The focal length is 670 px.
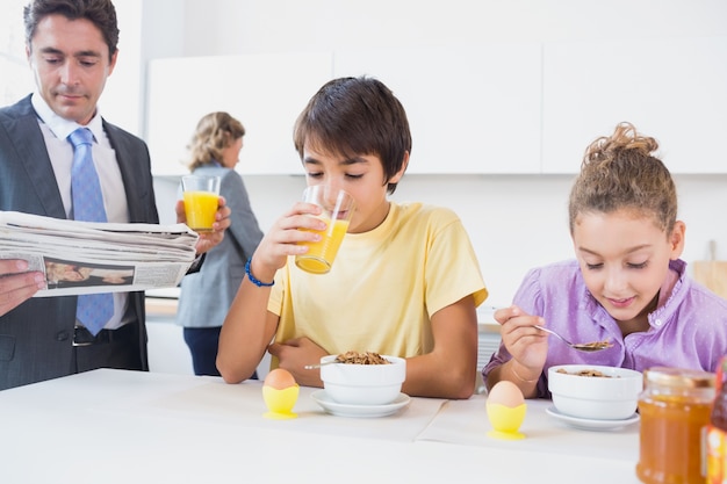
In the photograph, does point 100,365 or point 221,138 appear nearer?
point 100,365

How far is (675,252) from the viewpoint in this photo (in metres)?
1.27

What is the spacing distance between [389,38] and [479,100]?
2.51ft

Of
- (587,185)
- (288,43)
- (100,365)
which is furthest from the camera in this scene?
(288,43)

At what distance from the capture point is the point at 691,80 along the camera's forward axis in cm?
302

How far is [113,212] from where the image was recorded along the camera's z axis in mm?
1658

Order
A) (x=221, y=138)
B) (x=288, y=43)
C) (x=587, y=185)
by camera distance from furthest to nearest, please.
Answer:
(x=288, y=43), (x=221, y=138), (x=587, y=185)

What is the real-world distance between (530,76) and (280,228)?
2.34 metres

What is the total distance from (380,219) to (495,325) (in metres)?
1.46

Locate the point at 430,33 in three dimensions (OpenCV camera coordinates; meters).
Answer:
(0.36, -1.13, 3.65)

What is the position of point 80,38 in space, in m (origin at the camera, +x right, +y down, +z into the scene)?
(-0.64, -0.46, 1.52)

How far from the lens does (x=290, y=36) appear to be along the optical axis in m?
3.84

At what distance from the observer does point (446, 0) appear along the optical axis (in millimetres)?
3631

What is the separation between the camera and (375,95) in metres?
1.38

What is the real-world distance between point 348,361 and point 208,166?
2172 millimetres

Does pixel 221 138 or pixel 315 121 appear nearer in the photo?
pixel 315 121

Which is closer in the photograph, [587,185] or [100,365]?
[587,185]

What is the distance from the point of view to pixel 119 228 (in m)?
1.13

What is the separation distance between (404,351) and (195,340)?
176cm

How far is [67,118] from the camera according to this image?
158 cm

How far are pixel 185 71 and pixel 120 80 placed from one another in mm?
404

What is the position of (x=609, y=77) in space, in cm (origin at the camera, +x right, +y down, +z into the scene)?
(113, -76, 310)

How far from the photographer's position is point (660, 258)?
3.94 feet
